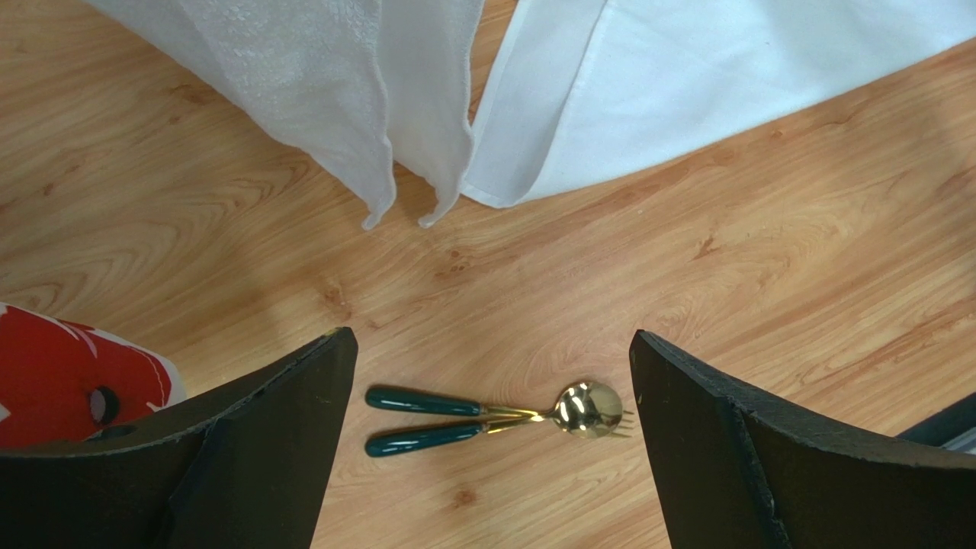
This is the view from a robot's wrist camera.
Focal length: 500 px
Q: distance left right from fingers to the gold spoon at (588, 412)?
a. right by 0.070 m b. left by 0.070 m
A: a
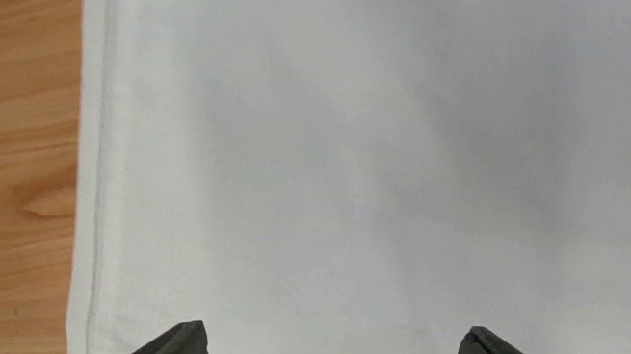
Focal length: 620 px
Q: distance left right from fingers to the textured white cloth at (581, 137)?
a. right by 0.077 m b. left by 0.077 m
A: a
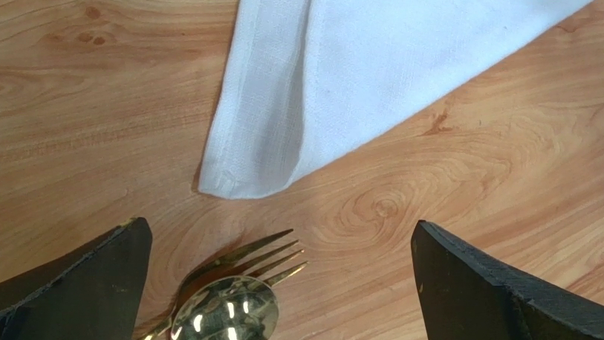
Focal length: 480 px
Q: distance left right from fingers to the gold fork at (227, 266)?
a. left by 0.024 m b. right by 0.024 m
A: a
